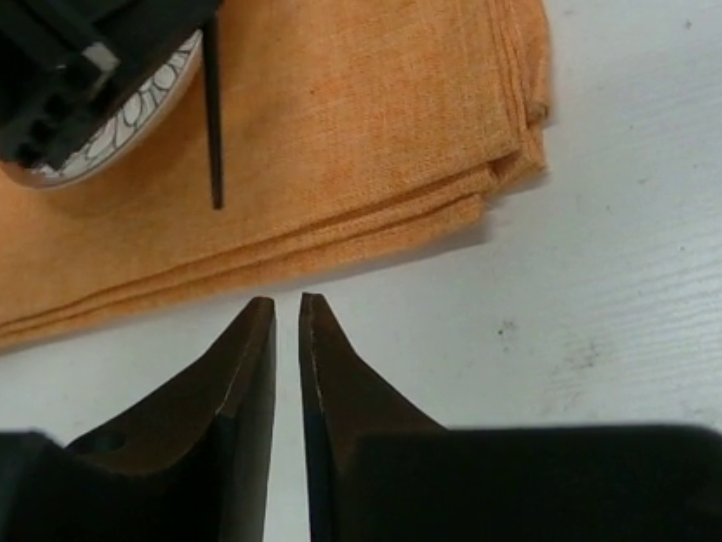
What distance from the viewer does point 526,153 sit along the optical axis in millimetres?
263

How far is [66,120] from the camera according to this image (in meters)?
0.217

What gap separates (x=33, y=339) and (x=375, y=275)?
24.0 cm

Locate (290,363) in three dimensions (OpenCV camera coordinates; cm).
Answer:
(-1.1, 1.4, 10.4)

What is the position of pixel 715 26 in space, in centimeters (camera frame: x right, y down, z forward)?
(13.3, -9.1, 25.8)

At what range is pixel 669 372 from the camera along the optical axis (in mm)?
239

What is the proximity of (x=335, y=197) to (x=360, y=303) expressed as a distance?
0.048m

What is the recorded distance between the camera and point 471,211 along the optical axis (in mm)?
271

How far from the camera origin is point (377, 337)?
0.296 m

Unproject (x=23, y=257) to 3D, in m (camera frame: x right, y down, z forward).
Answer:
(-0.215, -0.008, 0.421)

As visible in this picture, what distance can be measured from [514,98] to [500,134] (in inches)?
0.84

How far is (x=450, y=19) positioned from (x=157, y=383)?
0.229 metres

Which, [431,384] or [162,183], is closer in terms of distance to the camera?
[431,384]

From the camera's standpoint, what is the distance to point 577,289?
0.854 feet

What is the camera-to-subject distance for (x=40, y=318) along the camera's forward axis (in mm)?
391

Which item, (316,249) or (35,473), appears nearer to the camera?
(35,473)

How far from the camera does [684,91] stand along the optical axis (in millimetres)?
258

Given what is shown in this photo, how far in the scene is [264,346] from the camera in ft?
0.374

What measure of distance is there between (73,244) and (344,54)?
0.656 feet

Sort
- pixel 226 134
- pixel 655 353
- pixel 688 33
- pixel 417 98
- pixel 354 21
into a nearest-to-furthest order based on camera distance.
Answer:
pixel 655 353
pixel 688 33
pixel 417 98
pixel 354 21
pixel 226 134

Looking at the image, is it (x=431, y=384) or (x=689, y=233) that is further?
(x=431, y=384)

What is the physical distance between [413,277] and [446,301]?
19mm

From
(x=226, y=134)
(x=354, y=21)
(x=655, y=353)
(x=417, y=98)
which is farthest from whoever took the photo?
(x=226, y=134)
